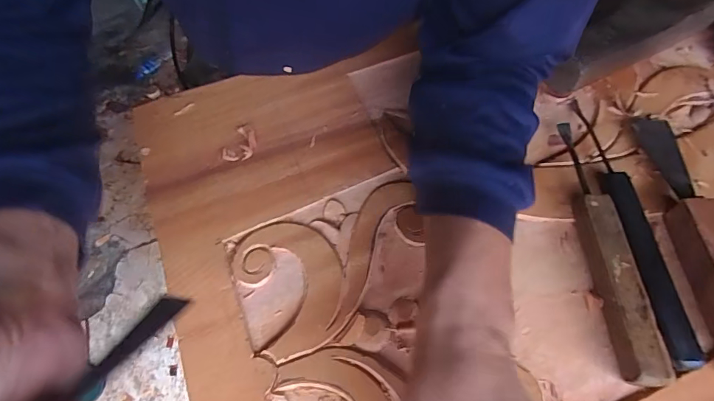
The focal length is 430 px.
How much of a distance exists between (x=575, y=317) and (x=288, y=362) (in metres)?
0.214

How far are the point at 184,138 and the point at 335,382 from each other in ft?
0.851

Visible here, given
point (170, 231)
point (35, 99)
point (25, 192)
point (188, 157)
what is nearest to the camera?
point (25, 192)

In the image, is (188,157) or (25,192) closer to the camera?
(25,192)

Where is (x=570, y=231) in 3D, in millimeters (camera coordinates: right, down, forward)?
(175, 25, 348)

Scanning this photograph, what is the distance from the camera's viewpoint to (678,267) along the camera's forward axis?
1.097 feet

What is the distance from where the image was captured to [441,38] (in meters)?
0.334

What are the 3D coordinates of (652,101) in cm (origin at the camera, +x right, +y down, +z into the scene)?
(28.9, -9.7, 41.1)

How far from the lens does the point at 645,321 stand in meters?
0.292

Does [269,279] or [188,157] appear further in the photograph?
[188,157]

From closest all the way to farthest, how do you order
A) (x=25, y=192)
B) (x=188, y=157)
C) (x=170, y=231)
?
1. (x=25, y=192)
2. (x=170, y=231)
3. (x=188, y=157)

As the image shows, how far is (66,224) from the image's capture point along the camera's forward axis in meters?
0.252

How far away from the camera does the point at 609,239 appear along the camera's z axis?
12.53 inches

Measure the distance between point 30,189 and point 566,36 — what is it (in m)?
0.350

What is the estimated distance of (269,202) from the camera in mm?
370

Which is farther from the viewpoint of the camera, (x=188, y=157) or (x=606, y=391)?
(x=188, y=157)

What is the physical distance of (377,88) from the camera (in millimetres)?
435

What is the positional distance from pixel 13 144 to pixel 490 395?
29.9 centimetres

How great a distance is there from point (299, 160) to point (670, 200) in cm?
31.9

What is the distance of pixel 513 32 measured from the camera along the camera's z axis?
292 millimetres

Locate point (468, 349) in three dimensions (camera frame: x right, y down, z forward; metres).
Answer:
(0.060, 0.080, 0.229)

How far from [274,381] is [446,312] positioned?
13.7 cm

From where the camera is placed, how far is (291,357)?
0.308m
